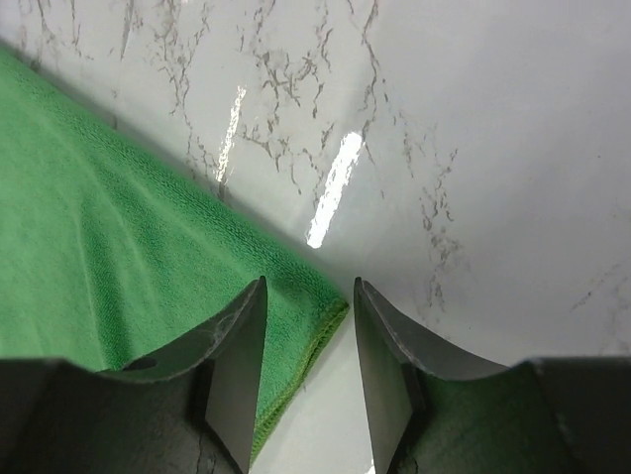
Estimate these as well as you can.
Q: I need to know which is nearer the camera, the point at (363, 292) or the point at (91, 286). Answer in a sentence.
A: The point at (363, 292) is the nearer one.
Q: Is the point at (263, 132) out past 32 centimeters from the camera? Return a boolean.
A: false
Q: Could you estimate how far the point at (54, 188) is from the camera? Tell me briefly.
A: 22.3 centimeters, roughly.
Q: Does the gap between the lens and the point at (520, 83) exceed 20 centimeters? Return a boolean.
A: false
